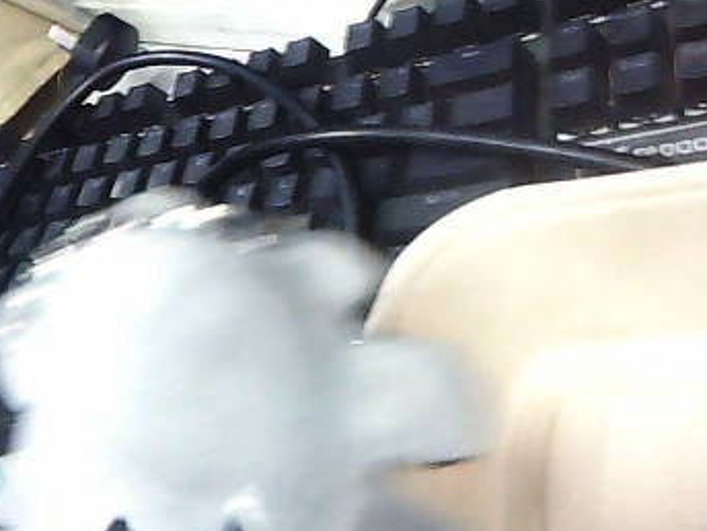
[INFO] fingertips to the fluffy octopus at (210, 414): 5.5 centimetres
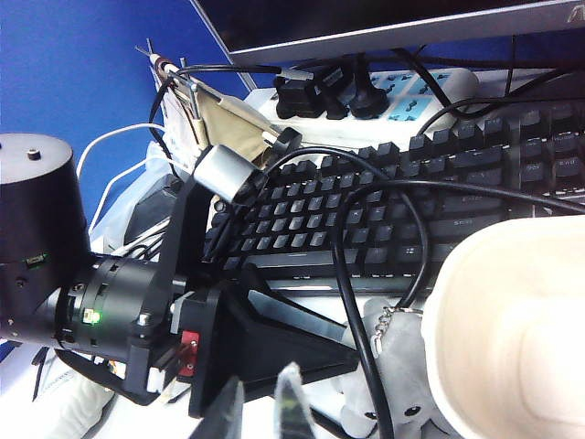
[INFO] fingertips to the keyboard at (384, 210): 23.8 centimetres
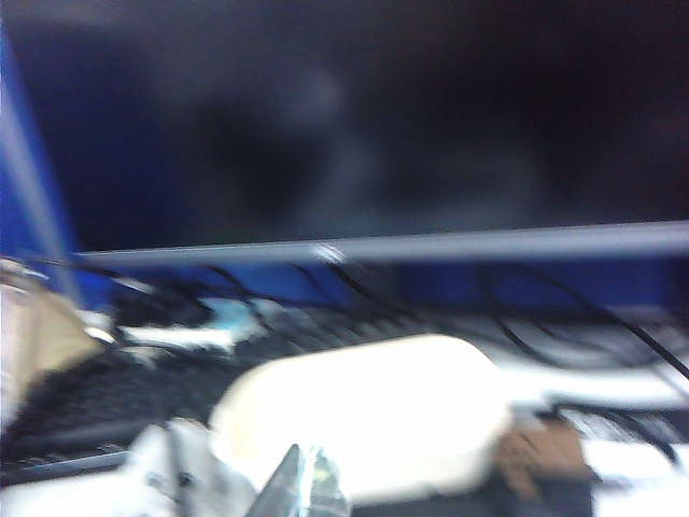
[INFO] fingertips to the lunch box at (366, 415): 30.0 centimetres
